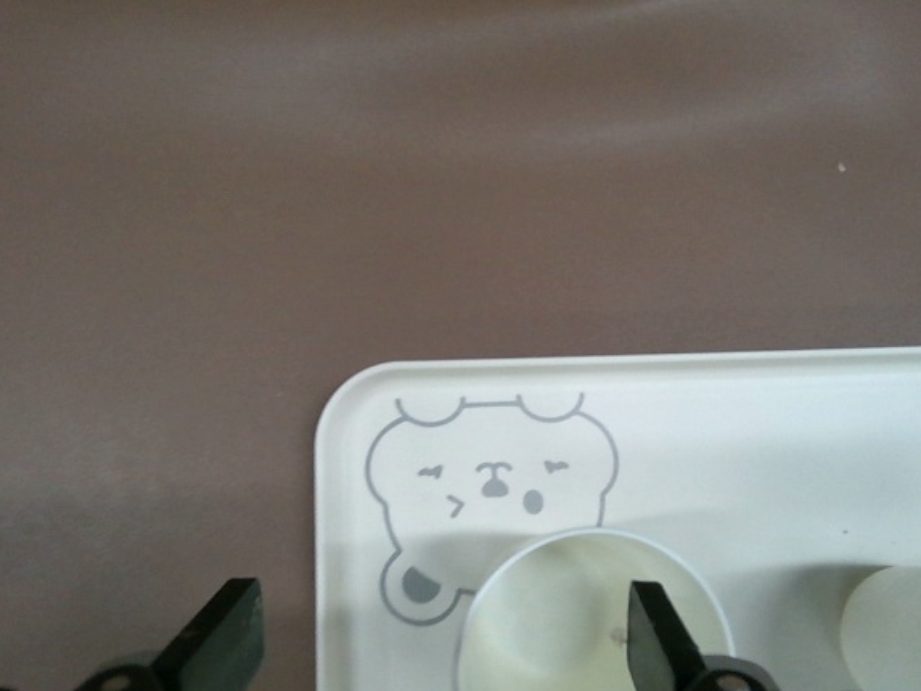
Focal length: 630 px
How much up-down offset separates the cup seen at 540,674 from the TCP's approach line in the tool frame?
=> Down by 5.8 centimetres.
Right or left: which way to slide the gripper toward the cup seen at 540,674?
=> Right.
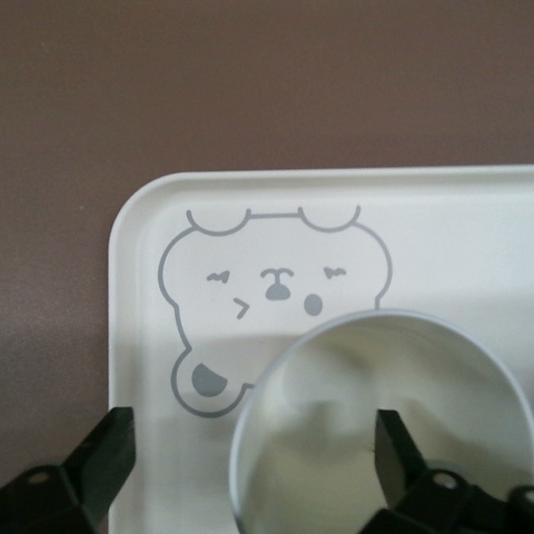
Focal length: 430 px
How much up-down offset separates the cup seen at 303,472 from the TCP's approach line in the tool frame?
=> Down by 2.2 centimetres.
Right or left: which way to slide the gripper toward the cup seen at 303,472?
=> Right.
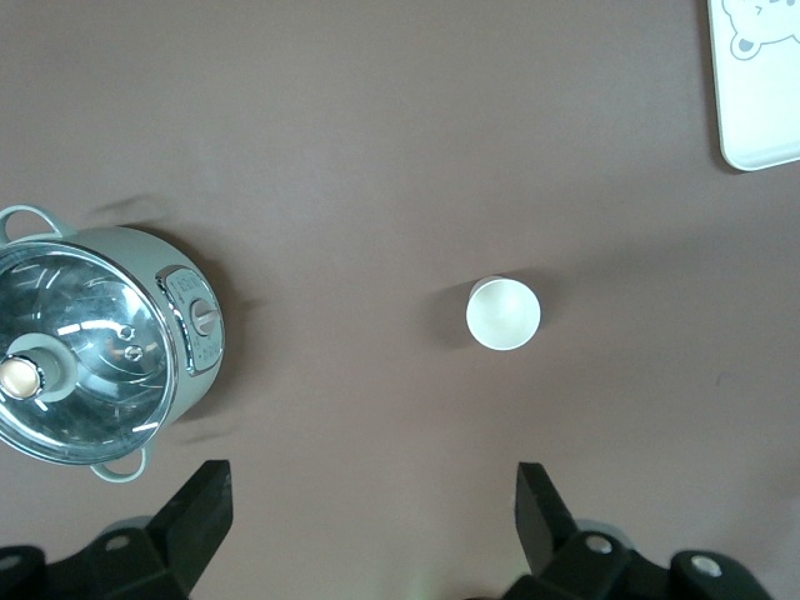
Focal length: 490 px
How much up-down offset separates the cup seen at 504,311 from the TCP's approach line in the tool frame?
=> Up by 2.5 centimetres.
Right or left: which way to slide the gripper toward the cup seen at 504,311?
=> Right.
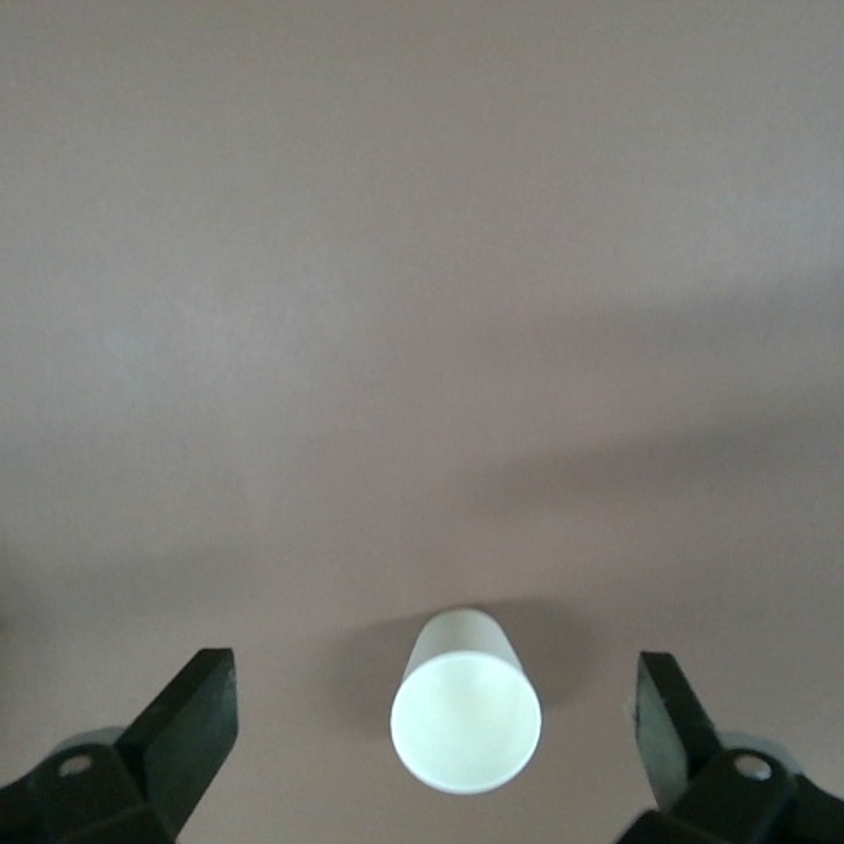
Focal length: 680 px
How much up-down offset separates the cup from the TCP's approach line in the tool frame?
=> Down by 10.1 centimetres.
